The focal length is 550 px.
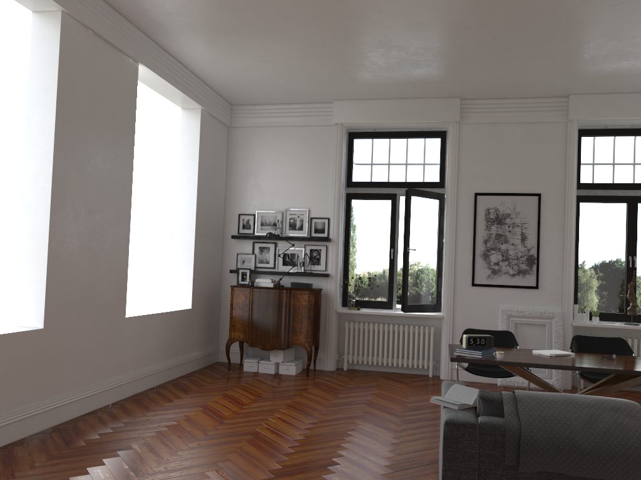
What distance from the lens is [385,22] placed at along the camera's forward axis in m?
5.59

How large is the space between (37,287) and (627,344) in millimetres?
5944

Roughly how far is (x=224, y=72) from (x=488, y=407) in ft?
18.2

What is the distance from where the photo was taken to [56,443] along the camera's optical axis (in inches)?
175

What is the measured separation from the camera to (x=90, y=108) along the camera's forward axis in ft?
17.3

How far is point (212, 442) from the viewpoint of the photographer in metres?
4.62

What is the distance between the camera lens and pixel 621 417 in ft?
10.1

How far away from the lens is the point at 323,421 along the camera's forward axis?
213 inches

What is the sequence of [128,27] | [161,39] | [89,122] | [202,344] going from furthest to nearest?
[202,344] > [161,39] > [128,27] > [89,122]

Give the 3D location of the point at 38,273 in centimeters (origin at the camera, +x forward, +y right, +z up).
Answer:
(479, -243, -18)

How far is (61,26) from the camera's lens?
191 inches

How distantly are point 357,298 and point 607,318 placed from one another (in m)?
3.49

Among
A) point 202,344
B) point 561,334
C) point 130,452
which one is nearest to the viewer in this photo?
point 130,452

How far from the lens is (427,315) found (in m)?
7.90

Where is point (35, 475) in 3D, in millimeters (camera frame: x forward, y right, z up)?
(3762, -1928, -1520)

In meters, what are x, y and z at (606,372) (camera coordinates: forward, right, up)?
(4.60, 2.37, -1.00)

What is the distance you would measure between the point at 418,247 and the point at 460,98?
2.18 m

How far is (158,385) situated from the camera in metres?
6.72

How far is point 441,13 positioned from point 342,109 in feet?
9.67

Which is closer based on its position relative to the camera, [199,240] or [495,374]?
[495,374]

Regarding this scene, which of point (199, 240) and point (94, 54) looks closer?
point (94, 54)

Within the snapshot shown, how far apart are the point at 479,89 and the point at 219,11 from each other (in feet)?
12.2

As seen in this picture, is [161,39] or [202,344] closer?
[161,39]
